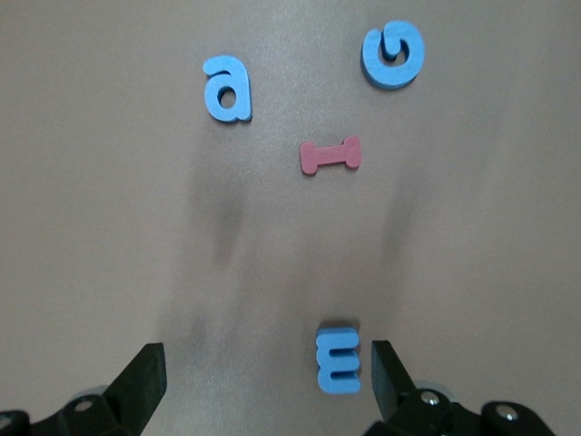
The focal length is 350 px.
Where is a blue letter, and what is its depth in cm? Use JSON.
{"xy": [227, 73], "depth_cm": 18.3}
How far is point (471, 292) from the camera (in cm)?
19.9
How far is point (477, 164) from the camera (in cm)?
19.0
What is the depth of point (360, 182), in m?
0.192
